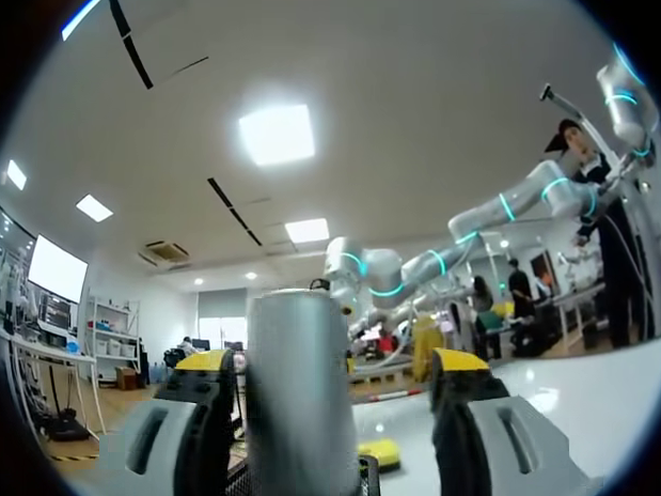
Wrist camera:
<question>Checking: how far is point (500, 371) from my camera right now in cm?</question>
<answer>41 cm.</answer>
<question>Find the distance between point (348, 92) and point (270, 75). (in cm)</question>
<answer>They're about 64 cm apart.</answer>
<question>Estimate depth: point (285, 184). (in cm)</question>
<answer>I'd estimate 250 cm.</answer>
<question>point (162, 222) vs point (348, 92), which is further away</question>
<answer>Point (162, 222) is deeper.</answer>
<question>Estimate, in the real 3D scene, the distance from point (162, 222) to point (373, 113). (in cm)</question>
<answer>Roughly 306 cm.</answer>
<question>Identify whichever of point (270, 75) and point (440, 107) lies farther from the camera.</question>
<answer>Point (440, 107).</answer>
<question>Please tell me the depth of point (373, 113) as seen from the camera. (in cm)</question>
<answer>Around 175 cm.</answer>
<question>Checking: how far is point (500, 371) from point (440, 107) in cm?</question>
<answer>Close to 215 cm.</answer>
